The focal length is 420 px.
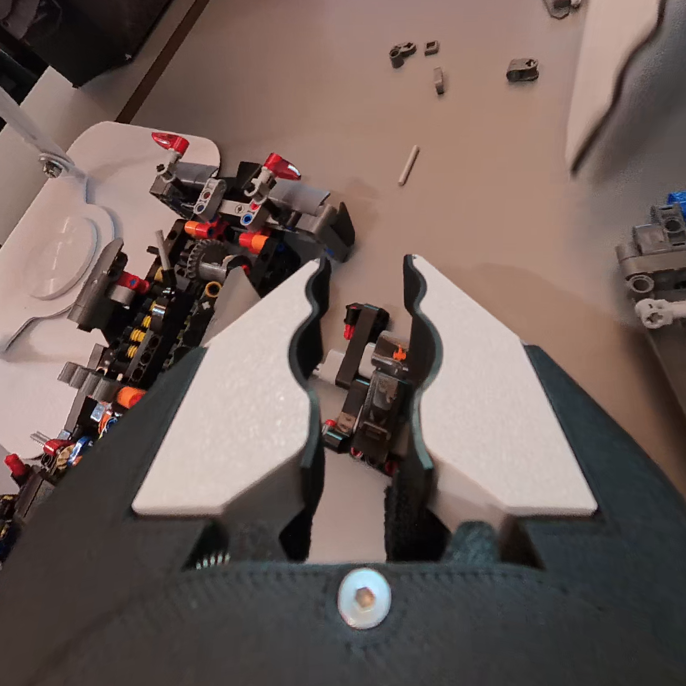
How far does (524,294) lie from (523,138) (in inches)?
3.30

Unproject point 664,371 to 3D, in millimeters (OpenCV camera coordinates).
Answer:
(108, 8, 136)

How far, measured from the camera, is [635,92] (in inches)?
7.10

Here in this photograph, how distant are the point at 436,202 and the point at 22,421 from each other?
273mm

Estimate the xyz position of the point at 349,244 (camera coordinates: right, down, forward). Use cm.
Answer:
(0.4, -5.2, 21.3)

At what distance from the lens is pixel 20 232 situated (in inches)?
13.16

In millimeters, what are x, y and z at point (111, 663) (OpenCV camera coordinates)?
(-24, 33, 49)

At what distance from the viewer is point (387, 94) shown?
0.239 meters

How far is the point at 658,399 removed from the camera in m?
0.149

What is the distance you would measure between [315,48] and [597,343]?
261mm

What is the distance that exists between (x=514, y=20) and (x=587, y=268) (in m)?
0.159

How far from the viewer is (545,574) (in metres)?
0.053

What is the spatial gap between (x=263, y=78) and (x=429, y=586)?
0.326 m

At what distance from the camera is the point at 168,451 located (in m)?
0.075

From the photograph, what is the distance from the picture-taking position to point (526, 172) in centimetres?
19.2

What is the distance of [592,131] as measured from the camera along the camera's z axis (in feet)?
0.451

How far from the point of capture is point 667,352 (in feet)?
0.454

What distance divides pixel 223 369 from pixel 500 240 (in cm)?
14.8
